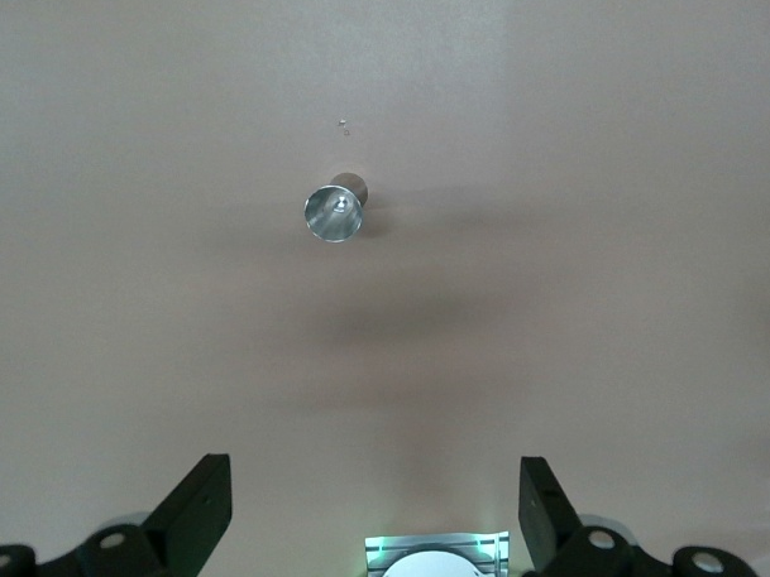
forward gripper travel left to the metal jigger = 25.4cm
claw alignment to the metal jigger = left by 5.3cm and up by 9.8cm
